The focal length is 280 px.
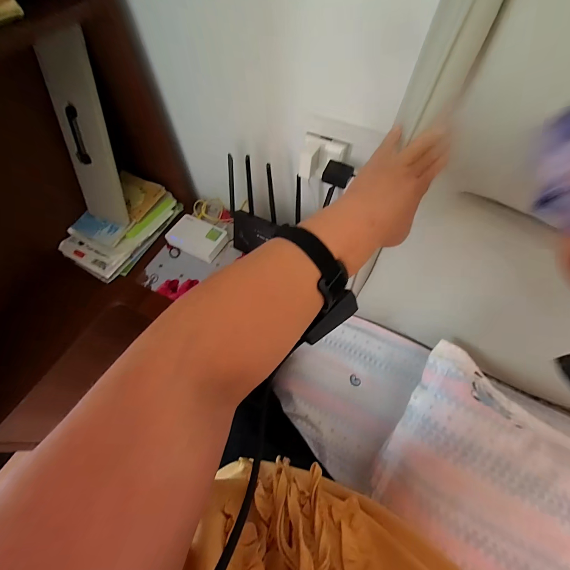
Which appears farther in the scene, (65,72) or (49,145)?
(49,145)

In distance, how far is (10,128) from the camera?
1.834 ft

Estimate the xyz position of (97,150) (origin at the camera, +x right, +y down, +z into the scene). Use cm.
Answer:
(-44.3, -31.9, 66.2)

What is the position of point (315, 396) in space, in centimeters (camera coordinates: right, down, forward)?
(6.8, 24.8, 63.0)

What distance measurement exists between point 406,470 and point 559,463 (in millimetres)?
217

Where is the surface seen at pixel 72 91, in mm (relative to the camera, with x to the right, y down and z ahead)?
(-456, -417, 599)

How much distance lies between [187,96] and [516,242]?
2.691 feet

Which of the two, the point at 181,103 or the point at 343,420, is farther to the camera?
the point at 181,103

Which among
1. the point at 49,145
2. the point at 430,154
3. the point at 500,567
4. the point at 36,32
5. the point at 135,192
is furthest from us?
the point at 135,192

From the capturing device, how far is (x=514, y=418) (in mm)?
464

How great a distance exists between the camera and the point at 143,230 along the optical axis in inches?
32.49

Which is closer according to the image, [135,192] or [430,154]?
[430,154]

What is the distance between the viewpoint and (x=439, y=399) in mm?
469

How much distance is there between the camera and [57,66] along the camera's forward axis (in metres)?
0.567

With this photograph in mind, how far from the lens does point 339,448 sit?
0.569 metres

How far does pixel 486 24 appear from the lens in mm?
253

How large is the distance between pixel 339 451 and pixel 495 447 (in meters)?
0.269

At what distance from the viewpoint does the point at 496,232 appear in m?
0.462

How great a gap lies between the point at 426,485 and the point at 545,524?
5.72 inches

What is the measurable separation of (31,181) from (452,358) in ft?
3.100

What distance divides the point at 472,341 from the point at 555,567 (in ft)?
0.981

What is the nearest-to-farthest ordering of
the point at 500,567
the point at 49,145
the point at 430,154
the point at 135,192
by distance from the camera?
1. the point at 430,154
2. the point at 500,567
3. the point at 49,145
4. the point at 135,192

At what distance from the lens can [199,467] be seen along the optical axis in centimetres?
16.0
